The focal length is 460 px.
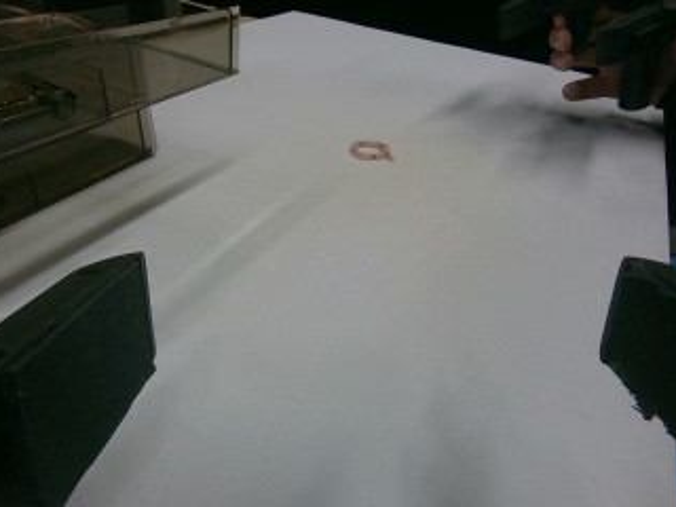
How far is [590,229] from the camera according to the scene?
277 millimetres

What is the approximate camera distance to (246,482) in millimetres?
141

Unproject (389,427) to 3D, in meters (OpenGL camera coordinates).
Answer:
(0.018, -0.061, -0.160)

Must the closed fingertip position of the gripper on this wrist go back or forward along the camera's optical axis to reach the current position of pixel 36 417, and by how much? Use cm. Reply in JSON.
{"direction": "back", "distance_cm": 5.6}

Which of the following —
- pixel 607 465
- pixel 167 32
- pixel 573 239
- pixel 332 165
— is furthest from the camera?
pixel 332 165

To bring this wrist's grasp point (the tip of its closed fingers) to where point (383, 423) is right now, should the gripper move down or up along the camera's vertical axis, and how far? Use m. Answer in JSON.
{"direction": "down", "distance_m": 0.052}

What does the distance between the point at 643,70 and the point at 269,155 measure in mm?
303

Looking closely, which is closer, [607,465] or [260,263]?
[607,465]

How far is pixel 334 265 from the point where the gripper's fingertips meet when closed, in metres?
0.114

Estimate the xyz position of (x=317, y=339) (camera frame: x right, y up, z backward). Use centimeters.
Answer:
(-0.8, -3.5, -18.9)

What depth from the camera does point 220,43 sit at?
211 millimetres

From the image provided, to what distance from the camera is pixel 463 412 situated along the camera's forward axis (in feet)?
0.551

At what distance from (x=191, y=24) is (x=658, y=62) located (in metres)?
0.363

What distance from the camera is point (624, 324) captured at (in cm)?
8.1

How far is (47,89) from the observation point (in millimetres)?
143

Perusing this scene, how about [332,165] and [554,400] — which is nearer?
[554,400]

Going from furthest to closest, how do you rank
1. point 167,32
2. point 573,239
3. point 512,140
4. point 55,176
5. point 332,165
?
point 512,140
point 332,165
point 573,239
point 55,176
point 167,32

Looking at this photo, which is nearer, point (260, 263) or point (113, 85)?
point (113, 85)

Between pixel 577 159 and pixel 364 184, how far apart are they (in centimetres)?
18.3

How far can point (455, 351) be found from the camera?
7.53 inches

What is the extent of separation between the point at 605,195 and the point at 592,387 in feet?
0.584

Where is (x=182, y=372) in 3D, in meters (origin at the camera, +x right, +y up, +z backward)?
(-0.058, -0.044, -0.169)

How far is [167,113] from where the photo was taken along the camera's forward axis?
351 mm

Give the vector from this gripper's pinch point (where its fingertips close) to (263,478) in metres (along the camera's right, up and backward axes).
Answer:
(-0.032, -0.062, -0.028)

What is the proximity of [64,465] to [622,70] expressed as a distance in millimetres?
472

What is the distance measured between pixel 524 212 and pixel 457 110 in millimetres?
161

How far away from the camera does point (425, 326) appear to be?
20.1 cm
